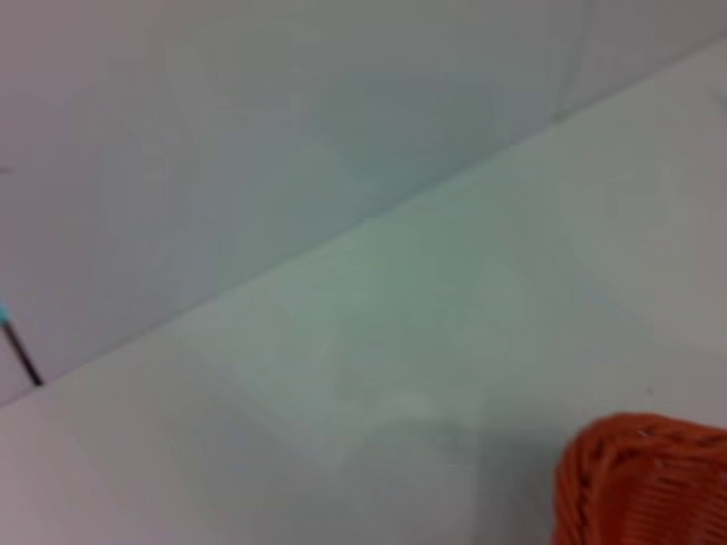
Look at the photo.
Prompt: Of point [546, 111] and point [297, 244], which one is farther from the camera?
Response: Point [546, 111].

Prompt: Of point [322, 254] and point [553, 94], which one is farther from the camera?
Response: Point [553, 94].

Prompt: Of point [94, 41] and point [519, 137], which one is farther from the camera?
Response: Point [519, 137].

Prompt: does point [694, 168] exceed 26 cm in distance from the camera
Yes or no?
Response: Yes.

